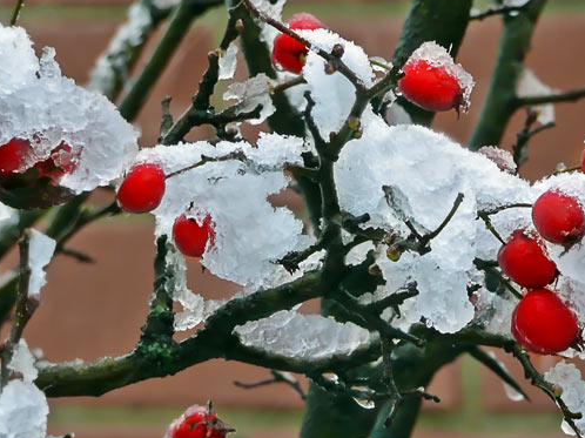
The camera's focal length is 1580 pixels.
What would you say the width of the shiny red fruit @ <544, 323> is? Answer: 12 mm
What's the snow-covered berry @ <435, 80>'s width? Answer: 12 mm
